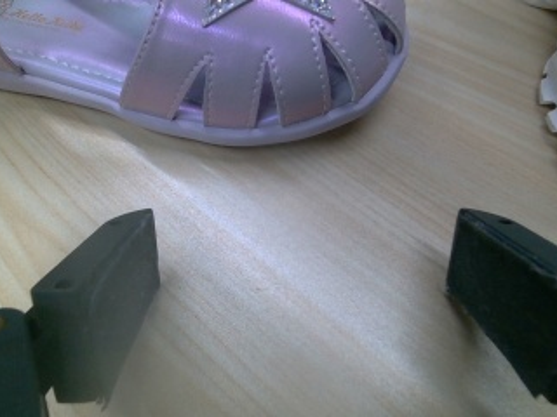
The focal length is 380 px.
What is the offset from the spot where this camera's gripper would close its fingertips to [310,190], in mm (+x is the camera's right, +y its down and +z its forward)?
(4, -12, 5)

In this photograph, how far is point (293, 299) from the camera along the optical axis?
101mm

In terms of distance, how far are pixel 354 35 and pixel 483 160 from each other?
0.193ft

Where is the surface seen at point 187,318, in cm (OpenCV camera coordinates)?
(-2.4, 2.9, 9.8)

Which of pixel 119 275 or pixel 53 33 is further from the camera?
pixel 53 33

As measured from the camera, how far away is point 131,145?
4.95 inches

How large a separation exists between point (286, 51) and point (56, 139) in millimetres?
84

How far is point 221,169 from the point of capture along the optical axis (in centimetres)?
12.1

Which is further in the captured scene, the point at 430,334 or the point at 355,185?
the point at 355,185

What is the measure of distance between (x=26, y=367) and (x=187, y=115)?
0.274 feet

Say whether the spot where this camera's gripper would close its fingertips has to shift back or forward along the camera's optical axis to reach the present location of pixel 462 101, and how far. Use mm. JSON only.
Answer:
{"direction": "forward", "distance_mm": 23}

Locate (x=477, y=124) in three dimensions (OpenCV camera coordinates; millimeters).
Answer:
(68, -29, 131)

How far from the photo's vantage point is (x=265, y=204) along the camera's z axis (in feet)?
0.377

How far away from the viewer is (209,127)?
0.115 metres

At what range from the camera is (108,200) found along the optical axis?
0.115 m

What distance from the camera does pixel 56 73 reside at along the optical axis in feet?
0.405

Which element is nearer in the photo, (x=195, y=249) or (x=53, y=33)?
(x=195, y=249)

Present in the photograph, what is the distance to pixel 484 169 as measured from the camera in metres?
0.122

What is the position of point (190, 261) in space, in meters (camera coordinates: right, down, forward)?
(-0.025, 0.015, 0.106)

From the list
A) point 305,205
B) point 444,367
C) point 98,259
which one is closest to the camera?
point 98,259

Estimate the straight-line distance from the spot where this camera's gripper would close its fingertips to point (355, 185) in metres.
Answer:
0.023

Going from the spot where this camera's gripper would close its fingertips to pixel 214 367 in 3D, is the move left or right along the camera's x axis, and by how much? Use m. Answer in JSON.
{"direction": "left", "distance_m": 0.022}

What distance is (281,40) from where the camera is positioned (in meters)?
0.101

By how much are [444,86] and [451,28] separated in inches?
1.35

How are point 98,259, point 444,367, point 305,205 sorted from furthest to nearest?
point 305,205 → point 444,367 → point 98,259

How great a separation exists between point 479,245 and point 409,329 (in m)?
0.031

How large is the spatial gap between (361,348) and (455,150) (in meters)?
0.072
